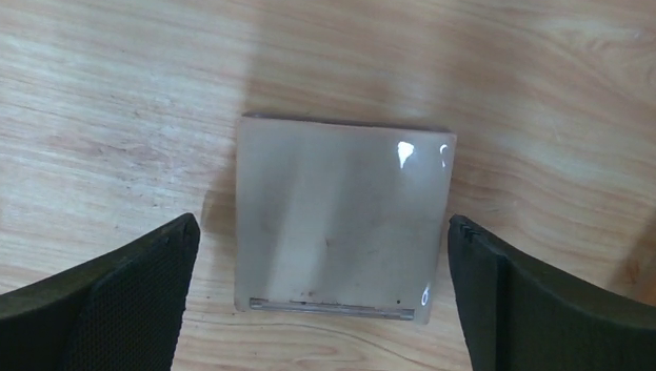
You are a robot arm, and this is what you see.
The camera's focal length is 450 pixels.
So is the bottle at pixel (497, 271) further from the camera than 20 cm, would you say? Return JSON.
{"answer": null}
the depth at the point at (397, 325)? (Unit: cm) Round it. Return JSON.
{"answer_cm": 17}
